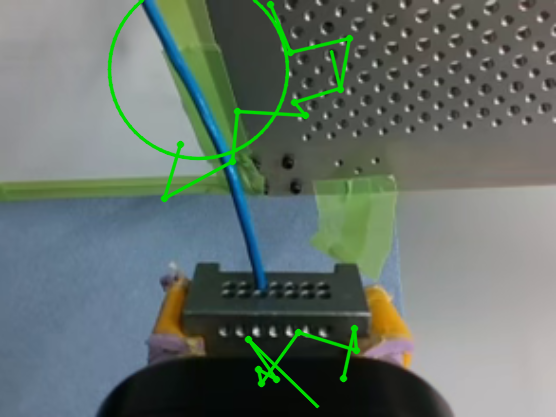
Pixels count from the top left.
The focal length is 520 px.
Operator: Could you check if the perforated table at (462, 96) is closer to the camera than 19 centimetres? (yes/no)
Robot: No
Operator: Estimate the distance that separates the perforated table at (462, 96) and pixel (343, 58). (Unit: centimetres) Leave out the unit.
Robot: 8.9
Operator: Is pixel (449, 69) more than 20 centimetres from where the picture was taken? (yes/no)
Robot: Yes
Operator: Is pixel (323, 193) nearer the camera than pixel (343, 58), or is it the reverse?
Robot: pixel (343, 58)
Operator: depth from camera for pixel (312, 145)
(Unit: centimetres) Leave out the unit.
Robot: 42.8
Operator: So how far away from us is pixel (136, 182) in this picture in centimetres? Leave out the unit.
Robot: 50.9
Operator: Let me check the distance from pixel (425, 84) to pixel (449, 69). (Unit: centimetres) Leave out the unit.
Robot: 1.8
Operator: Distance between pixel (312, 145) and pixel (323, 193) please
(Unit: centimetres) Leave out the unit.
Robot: 5.7
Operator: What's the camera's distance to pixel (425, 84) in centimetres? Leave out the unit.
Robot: 37.0
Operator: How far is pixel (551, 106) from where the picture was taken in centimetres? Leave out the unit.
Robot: 37.0
